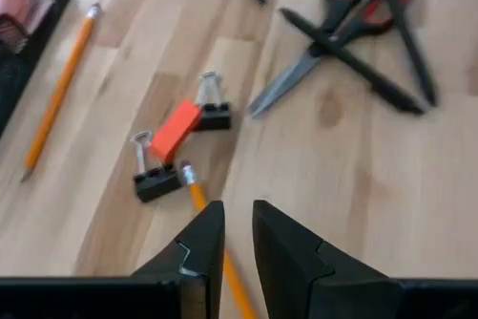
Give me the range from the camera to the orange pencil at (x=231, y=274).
20cm.

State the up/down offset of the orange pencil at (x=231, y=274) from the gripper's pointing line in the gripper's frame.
Down: 8cm.

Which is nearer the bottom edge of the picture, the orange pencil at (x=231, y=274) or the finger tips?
The orange pencil at (x=231, y=274).

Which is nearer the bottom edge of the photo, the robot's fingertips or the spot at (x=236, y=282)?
The spot at (x=236, y=282).

